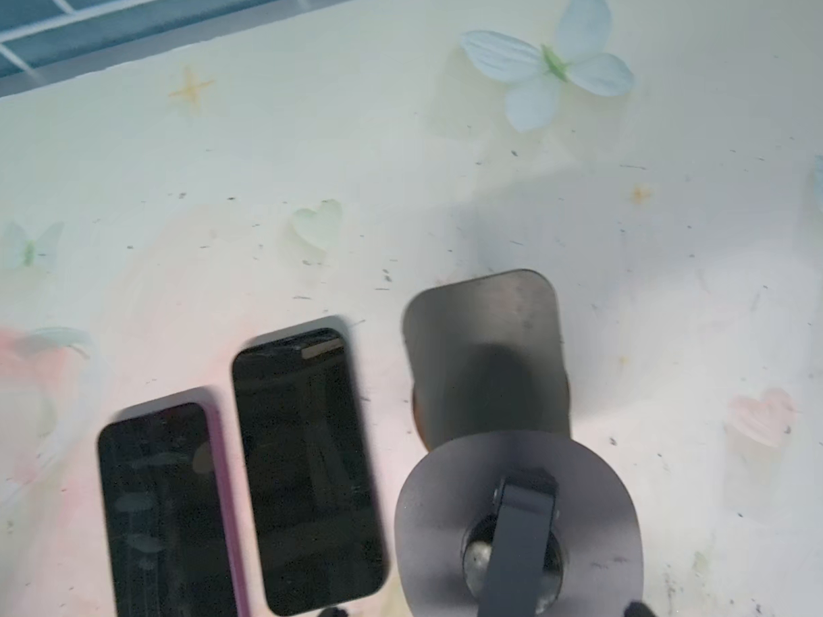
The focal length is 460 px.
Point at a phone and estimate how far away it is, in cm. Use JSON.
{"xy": [294, 390], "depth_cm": 27.6}
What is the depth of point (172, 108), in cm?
32.0
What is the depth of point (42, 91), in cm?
32.7
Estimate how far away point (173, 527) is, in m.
0.267
